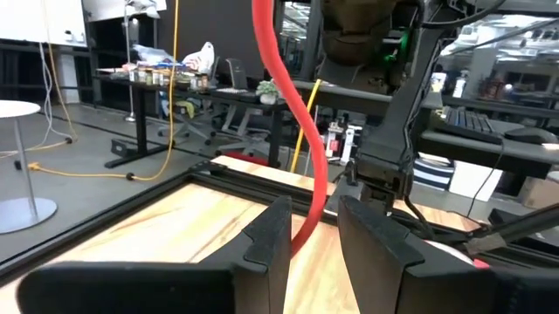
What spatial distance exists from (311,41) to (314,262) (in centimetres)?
76.1

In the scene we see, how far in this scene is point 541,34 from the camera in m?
2.77

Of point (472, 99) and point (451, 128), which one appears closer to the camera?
point (451, 128)

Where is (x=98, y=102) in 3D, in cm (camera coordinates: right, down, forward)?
(-280.5, -87.6, 427.9)

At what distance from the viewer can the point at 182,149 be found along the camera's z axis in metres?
3.18

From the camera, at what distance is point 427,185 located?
288.5 centimetres

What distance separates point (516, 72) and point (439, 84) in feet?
2.61

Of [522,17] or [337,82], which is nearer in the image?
[337,82]

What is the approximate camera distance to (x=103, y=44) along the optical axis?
3815 mm

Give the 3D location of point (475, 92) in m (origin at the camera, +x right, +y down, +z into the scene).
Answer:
(2.116, -0.743, 3.067)

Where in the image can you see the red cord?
[307, 228]

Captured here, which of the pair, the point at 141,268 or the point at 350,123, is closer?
the point at 141,268

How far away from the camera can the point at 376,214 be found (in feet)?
0.28

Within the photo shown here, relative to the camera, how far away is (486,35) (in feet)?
9.55

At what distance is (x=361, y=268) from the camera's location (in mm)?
79

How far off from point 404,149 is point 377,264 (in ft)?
1.29

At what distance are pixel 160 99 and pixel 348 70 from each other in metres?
3.57

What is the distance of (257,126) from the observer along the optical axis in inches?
115.39
